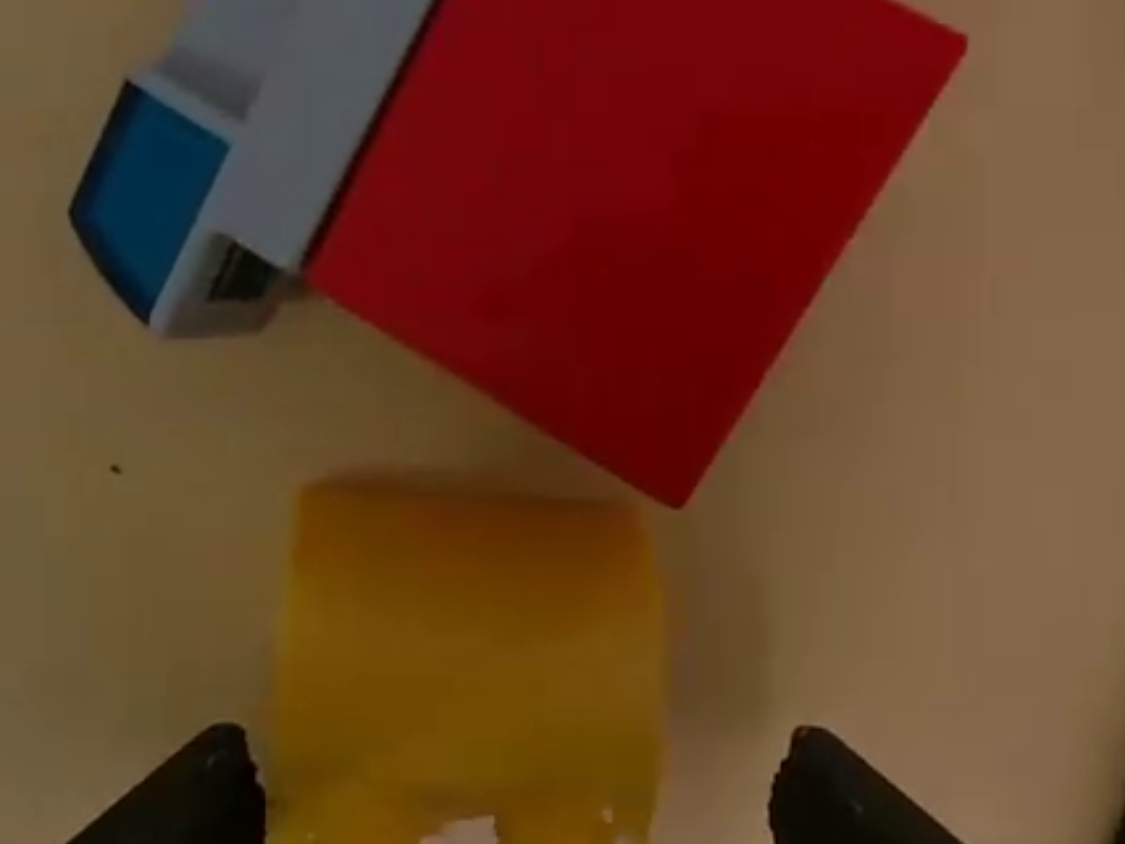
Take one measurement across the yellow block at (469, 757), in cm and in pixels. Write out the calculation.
True size ≈ 3.3 cm
Endpoints: (261, 755), (660, 759)
Size in the image = √((660 - 261)² + (759 - 755)²) = 399 px
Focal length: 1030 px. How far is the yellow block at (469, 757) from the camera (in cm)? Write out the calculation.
Distance = focal length × true size / size in the image = 1030 × 3.3 / 399 = 8.5 cm
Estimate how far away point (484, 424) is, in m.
0.098
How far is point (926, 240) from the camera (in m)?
0.097
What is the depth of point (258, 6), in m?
0.073
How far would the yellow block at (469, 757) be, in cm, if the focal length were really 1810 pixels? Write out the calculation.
Distance = focal length × true size / size in the image = 1810 × 3.3 / 399 = 15.0 cm
